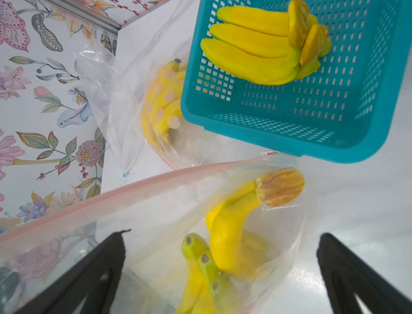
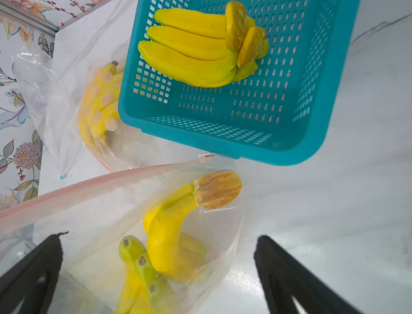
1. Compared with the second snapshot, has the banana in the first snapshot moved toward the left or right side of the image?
right
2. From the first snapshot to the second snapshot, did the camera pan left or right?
right
